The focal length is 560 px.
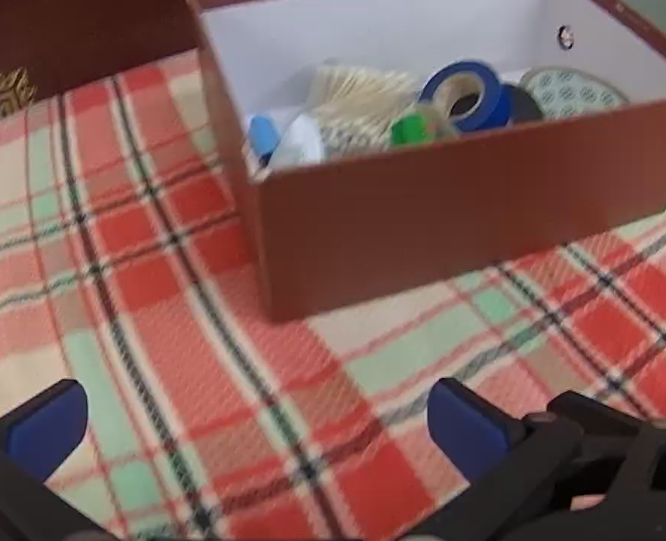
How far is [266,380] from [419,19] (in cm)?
27.4

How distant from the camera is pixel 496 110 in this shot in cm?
30.7

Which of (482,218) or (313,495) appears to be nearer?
(313,495)

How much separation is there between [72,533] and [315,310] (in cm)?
22.4

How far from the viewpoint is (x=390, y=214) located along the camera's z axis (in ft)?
0.787

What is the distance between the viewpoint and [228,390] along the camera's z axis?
256 millimetres

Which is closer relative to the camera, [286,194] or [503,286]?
[286,194]

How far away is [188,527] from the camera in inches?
8.30

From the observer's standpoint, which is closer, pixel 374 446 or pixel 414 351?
pixel 374 446

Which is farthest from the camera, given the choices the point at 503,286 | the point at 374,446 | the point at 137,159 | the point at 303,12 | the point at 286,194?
the point at 137,159

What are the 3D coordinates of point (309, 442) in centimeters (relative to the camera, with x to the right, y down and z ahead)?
(-0.9, 7.5, 23.9)

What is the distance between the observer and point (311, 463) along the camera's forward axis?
0.232 meters

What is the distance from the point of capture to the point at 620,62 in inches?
13.40

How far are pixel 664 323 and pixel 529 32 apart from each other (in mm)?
258

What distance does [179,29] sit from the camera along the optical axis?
466 millimetres

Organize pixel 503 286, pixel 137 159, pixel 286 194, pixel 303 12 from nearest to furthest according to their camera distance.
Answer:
pixel 286 194 < pixel 503 286 < pixel 303 12 < pixel 137 159

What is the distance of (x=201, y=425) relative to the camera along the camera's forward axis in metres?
0.243

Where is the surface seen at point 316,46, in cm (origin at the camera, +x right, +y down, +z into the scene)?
(-0.9, -15.2, 36.3)

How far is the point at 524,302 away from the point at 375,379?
93mm

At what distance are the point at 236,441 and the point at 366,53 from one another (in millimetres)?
278

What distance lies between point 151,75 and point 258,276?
0.253 meters

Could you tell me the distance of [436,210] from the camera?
248 mm

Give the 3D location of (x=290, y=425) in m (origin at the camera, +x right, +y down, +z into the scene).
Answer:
(-0.018, 0.069, 0.244)
